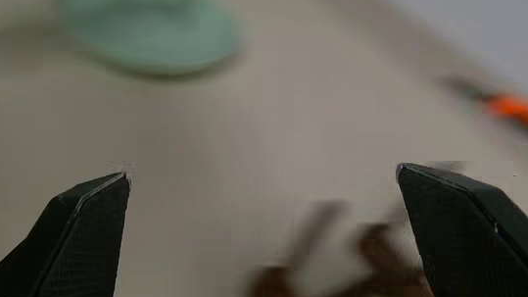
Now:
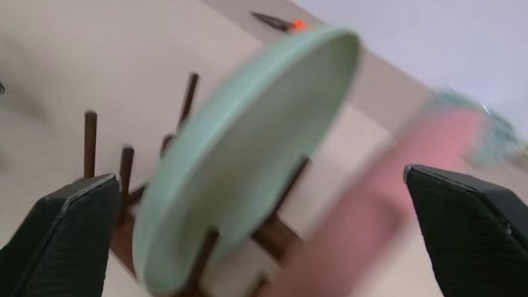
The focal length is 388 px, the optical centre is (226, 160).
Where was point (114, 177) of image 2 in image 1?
on the gripper
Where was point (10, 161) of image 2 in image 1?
[183, 198]
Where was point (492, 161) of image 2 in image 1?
out of view
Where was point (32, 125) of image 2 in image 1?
[210, 158]
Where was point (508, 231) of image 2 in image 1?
on the gripper
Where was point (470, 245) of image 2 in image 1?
on the gripper
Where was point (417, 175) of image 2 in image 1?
on the gripper
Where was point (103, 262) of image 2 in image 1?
on the gripper
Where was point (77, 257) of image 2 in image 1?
on the gripper
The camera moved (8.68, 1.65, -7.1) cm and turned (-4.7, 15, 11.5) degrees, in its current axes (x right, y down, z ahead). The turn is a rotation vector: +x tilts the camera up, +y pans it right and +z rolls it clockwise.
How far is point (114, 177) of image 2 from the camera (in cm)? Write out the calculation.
Match in image 1: it moves with the camera, so can't triangulate
Depth by eye: about 9.8 cm
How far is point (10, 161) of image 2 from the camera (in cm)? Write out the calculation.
Match in image 1: (183, 198)
Lens distortion: small
Corrected for the turn = (183, 198) rotated by (4.7, -15, -11.5) degrees = (82, 186)
Parallax in x = 82 - 10 = 72 px
Pixels from centre = 82 - 226 = -144 px
Depth = (focal length * move right - pixels from centre * move ahead) / parallax = (388 * 8.68 - (-144) * (-7.1)) / 72 = (3367.84 - 1022.4) / 72 = 2345.44 / 72 = 32.6 cm
